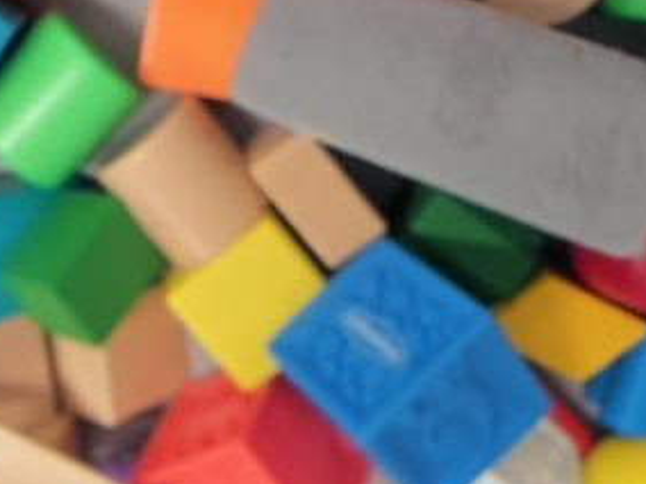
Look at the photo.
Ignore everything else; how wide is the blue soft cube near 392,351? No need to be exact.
around 5 centimeters

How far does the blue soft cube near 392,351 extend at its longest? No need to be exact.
around 8 centimeters

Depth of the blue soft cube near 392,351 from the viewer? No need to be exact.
around 34 centimeters

